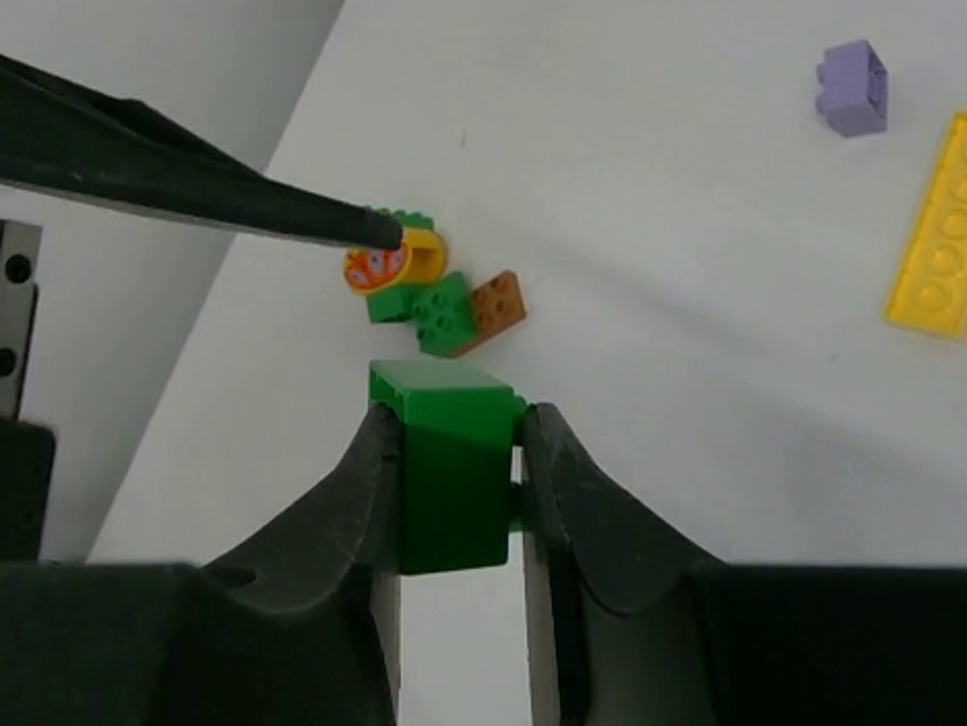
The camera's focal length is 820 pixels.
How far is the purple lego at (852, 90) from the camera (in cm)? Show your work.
Physical size ≈ 4.2 cm
Edges: (852, 42), (852, 135)
Apparent size = 135 − 42 = 93 px
Distance from the camera = focal length × physical size ÷ apparent size = 820 × 4.2 ÷ 93 = 37.0 cm
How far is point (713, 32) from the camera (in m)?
0.450
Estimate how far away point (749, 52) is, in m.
0.432
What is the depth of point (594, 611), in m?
0.065
